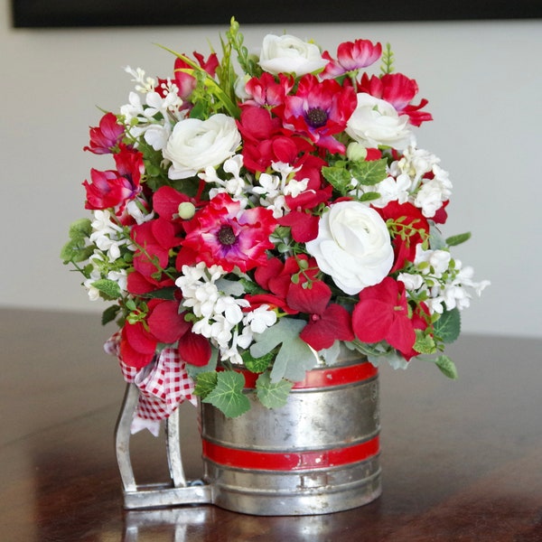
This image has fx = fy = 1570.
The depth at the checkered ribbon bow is 103.6 cm.
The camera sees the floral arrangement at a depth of 96.4 cm.
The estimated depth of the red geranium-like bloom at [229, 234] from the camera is 95.9 cm.
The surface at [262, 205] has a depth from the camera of 99.1 cm.
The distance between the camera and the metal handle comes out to 105.9 cm.
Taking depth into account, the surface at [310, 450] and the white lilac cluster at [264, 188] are 17.9 cm apart.
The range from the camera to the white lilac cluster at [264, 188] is 97.7 cm.
